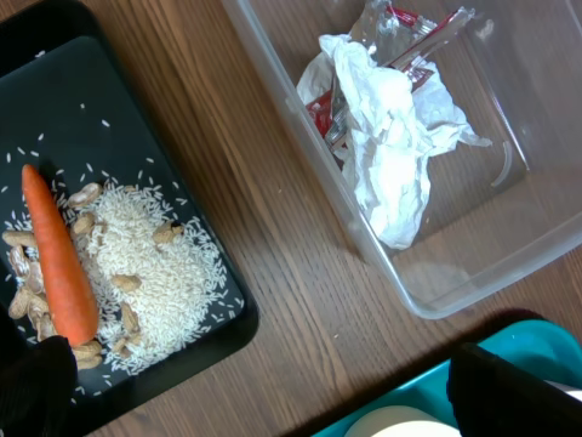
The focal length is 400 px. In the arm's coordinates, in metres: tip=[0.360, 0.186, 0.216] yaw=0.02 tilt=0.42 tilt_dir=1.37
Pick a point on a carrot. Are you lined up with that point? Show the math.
Carrot: at (66, 284)
Where the gripper would land: (235, 249)
Gap right in the picture ≈ -0.121 m
Gap up in the picture ≈ -0.023 m
Picture right, in the arm's axes = (cos(yaw), sin(yaw)) = (cos(0.02), sin(0.02)) = (1.000, 0.020)
Picture up, in the arm's axes = (-sin(yaw), cos(yaw)) = (-0.020, 1.000)
Move = gap right * picture right + gap up * picture up = -0.121 * (1.000, 0.020) + (-0.023) * (-0.020, 1.000) = (-0.121, -0.025) m
Goal = tip + move = (0.360, 0.186) + (-0.121, -0.025) = (0.239, 0.161) m
Length of the move = sqrt((-0.121)^2 + (-0.025)^2) = 0.124 m
Lined up (within 0.02 m)? 0.124 >= 0.02, so no
